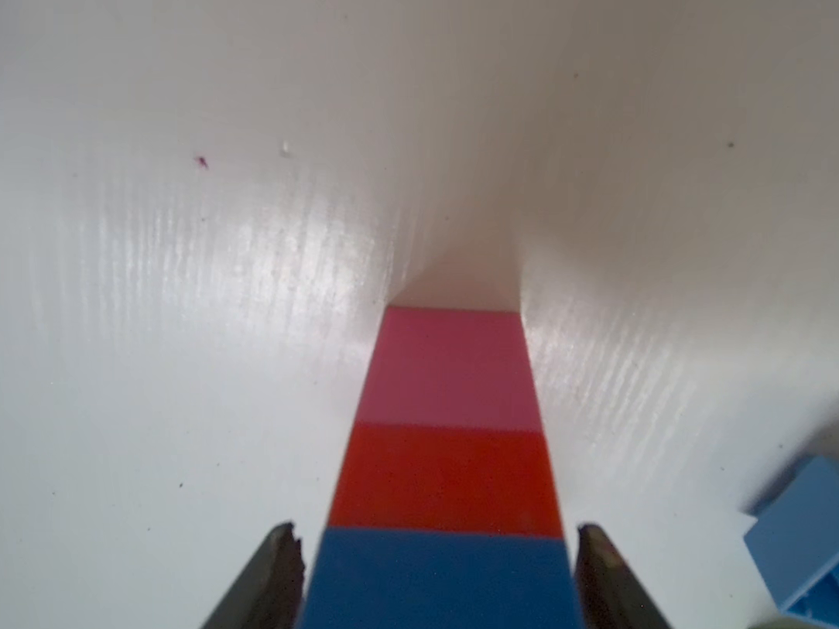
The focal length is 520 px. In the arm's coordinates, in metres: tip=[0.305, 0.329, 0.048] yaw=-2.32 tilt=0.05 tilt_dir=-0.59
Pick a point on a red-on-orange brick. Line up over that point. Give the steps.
Red-on-orange brick: at (448, 480)
Spot straight below the gripper: (437, 425)
Gap right in the picture ≈ 0.002 m
Gap up in the picture ≈ 0.027 m (measured parallel to the ground, though from here the point appears below the landing spot)
Picture right, in the arm's axes = (cos(yaw), sin(yaw)) = (cos(-2.32), sin(-2.32)) = (-0.681, -0.732)
Picture up, in the arm's axes = (-sin(yaw), cos(yaw)) = (0.732, -0.681)
Move = gap right × picture right + gap up × picture up = 0.002 × (-0.681, -0.732) + 0.027 × (0.732, -0.681) = (0.018, -0.020) m
Goal = tip + move = (0.305, 0.329) + (0.018, -0.020) = (0.323, 0.309) m
Length of the move = √(0.018² + (-0.020)²) = 0.027 m
Lined up already (within 0.02 m)? 0.027 ≥ 0.02, so no
